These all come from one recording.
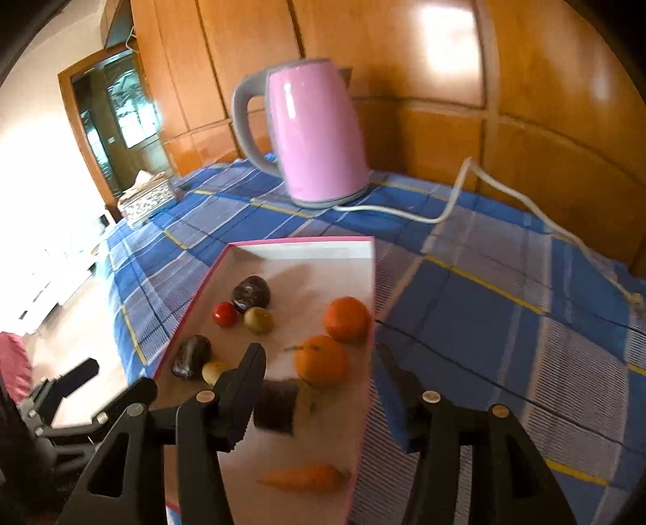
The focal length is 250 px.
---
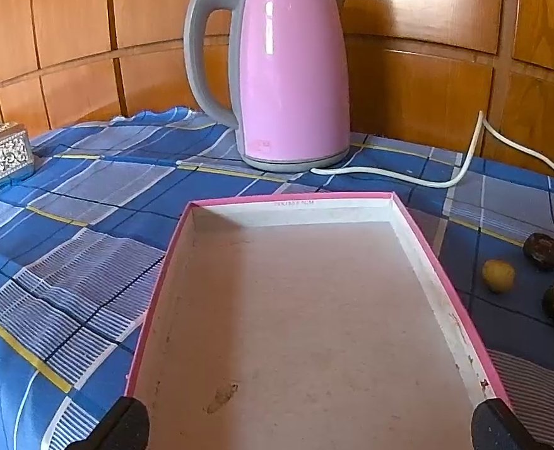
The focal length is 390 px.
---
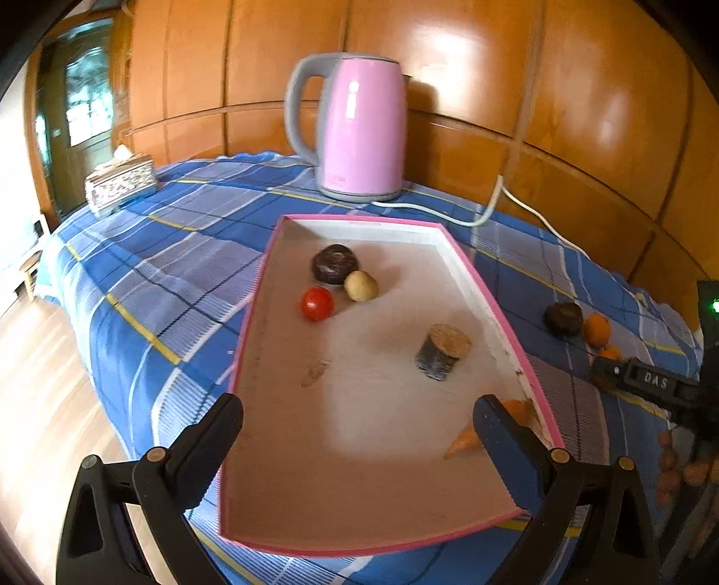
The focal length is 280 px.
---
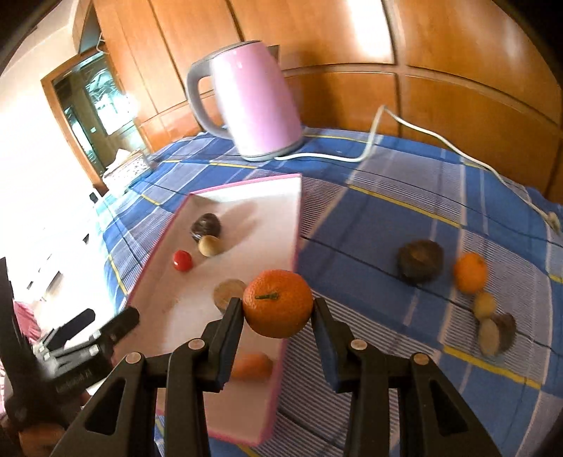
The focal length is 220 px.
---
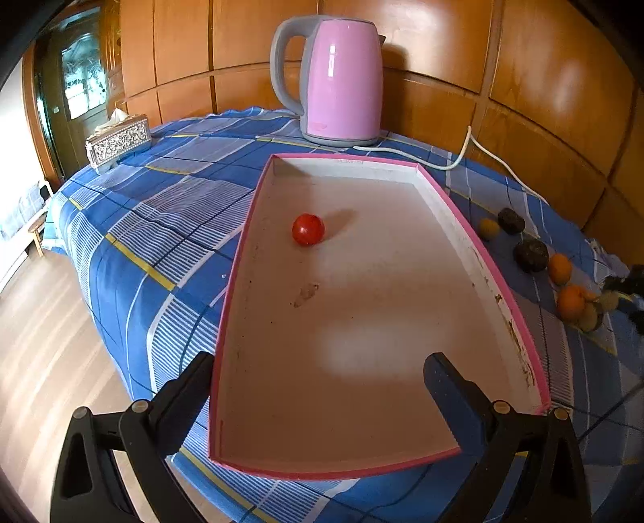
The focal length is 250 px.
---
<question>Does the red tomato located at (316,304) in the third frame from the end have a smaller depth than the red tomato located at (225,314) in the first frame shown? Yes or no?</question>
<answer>Yes</answer>
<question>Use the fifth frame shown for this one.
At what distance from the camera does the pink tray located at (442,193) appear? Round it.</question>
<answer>23 centimeters</answer>
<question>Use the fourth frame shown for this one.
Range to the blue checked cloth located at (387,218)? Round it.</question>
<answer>24 centimeters</answer>
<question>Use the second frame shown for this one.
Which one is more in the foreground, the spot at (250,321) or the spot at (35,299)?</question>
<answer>The spot at (250,321)</answer>
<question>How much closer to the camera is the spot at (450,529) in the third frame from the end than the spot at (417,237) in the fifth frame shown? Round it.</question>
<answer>11 centimeters</answer>
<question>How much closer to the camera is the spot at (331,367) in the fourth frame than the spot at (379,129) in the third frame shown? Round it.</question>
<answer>27 centimeters</answer>
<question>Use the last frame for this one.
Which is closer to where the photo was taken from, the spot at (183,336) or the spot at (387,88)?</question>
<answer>The spot at (183,336)</answer>
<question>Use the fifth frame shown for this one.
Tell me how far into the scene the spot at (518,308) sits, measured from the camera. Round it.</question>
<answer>13 centimeters</answer>
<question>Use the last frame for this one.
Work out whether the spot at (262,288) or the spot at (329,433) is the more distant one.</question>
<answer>The spot at (262,288)</answer>
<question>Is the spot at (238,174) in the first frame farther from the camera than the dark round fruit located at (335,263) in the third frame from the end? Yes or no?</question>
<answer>Yes</answer>
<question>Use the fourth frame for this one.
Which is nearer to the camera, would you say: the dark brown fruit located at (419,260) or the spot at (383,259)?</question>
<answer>The dark brown fruit located at (419,260)</answer>
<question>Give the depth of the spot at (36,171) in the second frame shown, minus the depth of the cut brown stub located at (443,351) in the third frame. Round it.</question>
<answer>44 centimeters</answer>
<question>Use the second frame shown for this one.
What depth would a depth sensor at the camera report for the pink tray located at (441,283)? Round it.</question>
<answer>24 centimeters</answer>
